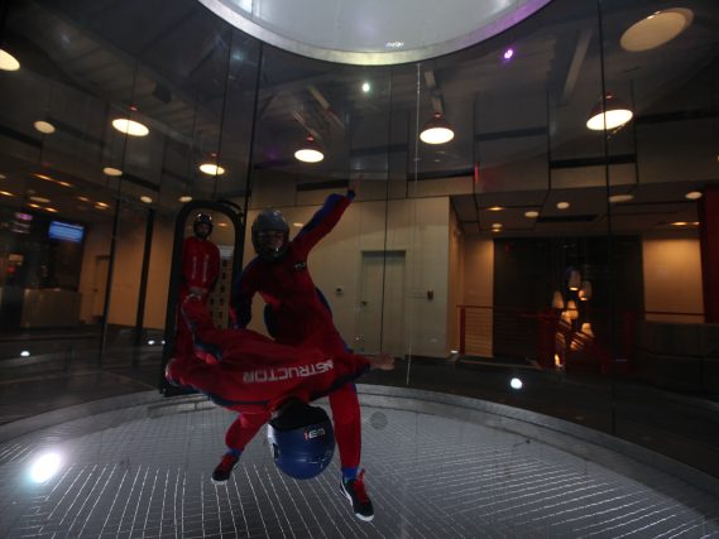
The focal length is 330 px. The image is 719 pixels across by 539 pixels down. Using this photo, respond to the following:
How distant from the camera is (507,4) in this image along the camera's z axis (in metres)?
3.14

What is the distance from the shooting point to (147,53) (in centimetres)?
422

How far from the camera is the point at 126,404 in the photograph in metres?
3.45

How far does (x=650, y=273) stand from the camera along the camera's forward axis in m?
8.13

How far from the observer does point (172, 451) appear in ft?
8.00

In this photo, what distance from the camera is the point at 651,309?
763 centimetres

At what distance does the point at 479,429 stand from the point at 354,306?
9.97ft

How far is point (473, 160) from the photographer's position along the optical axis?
7.49 metres

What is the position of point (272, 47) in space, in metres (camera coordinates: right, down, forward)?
(-0.96, -2.44, 3.61)

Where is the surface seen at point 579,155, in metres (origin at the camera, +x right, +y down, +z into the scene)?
(4.57, -2.37, 7.18)

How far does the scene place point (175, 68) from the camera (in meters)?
4.48

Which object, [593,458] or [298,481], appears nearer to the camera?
[298,481]

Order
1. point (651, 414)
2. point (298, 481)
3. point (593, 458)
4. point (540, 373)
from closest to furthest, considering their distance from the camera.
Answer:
1. point (298, 481)
2. point (593, 458)
3. point (651, 414)
4. point (540, 373)

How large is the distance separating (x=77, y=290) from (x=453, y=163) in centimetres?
779

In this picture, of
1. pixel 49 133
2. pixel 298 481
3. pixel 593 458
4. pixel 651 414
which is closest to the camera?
pixel 298 481

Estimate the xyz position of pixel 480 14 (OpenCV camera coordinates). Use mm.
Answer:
(1143, -2421, 3218)

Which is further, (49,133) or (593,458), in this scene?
(49,133)

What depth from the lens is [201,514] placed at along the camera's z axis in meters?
1.67

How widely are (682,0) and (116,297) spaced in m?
8.41

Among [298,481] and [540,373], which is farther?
[540,373]

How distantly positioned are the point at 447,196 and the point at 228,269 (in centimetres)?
625

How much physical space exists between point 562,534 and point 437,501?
62cm

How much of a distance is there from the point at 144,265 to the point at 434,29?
438cm
